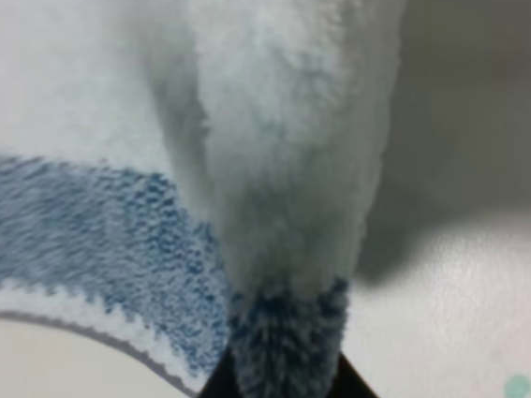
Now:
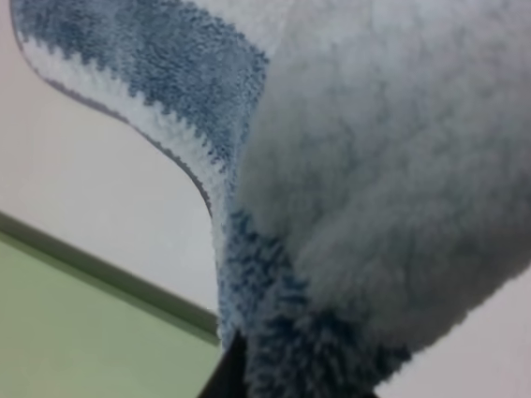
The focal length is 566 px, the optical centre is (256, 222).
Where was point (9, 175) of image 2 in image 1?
out of view
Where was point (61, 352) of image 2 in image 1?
out of view
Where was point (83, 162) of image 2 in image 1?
[92, 381]
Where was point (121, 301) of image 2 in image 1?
out of view
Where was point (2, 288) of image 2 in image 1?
out of view
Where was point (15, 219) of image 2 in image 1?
out of view
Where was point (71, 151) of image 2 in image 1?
[73, 371]
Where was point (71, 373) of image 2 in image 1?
out of view
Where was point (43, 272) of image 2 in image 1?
out of view
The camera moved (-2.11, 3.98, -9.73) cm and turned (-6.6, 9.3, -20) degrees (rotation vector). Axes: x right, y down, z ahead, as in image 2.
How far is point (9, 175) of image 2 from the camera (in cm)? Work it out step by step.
Same point in image 1: out of view, so can't triangulate
Estimated depth ≈ 35.2 cm
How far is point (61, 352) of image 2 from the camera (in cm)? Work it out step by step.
Same point in image 1: out of view, so can't triangulate
Estimated depth ≈ 38.8 cm
